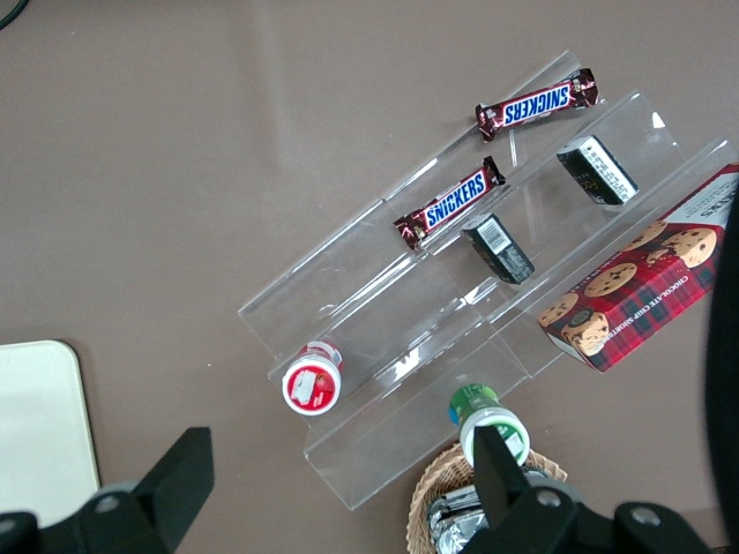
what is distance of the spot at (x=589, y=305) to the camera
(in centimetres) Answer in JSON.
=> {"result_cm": 37.9}
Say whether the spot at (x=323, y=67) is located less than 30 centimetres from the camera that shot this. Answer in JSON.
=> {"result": false}
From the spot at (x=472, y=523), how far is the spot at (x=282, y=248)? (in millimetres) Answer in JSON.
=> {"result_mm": 406}
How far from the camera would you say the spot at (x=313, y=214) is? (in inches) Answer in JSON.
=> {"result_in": 22.6}
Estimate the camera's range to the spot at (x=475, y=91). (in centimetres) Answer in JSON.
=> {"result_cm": 56.4}
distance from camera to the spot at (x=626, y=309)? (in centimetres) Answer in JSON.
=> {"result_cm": 35.2}
